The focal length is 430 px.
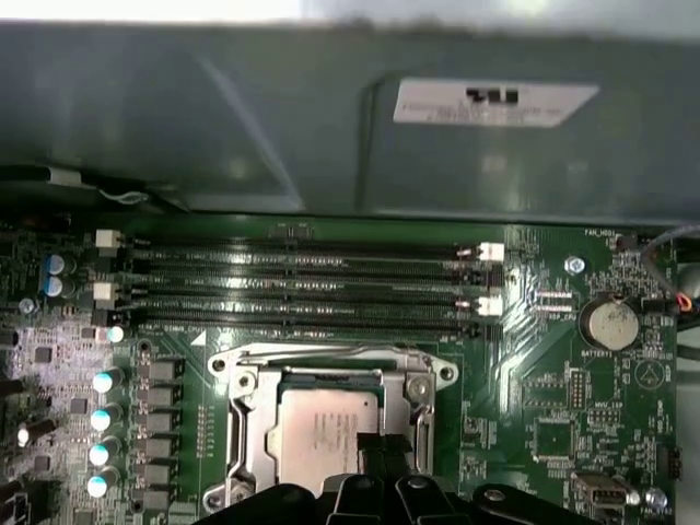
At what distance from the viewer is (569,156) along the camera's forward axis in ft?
0.321

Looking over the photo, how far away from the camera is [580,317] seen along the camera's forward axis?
0.179m

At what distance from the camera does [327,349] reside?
17.8 cm

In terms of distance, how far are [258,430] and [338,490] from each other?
7.9cm

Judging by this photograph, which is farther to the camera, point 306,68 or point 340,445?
point 340,445

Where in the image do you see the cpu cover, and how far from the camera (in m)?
(249, 421), 0.172 m

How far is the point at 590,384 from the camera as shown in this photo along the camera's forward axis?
0.584 ft

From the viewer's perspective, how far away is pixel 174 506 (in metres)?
0.177

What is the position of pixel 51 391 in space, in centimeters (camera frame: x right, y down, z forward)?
(-12.5, 5.1, 18.0)

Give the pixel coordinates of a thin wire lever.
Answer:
(317, 353)

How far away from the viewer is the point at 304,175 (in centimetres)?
12.3

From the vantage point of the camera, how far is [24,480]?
7.02 inches

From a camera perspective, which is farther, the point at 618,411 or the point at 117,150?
the point at 618,411

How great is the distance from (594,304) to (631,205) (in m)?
0.048

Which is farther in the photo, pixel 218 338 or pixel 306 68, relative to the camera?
pixel 218 338

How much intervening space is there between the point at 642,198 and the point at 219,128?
12.9 centimetres

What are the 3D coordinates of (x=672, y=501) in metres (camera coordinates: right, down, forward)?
(0.132, 0.095, 0.175)

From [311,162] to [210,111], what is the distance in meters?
0.033

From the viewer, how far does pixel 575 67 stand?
0.060 metres
